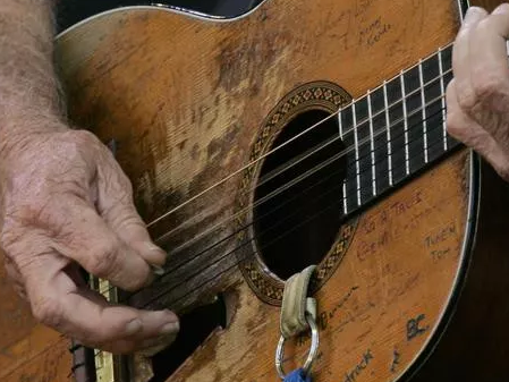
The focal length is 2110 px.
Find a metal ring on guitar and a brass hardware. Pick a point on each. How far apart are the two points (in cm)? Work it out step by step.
Metal ring on guitar: at (311, 348), depth ≈ 119.3 cm
Brass hardware: at (103, 356), depth ≈ 135.0 cm
Difference across the image ≈ 13.3 cm
Depth difference = 135.0 − 119.3 = 15.7 cm
Straight-line distance = √(difference across the image² + depth difference²) = √(13.3² + 15.7²) = 20.6 cm
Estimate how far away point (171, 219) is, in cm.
134.6
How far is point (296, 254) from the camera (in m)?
1.299
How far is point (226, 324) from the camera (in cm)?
126.8
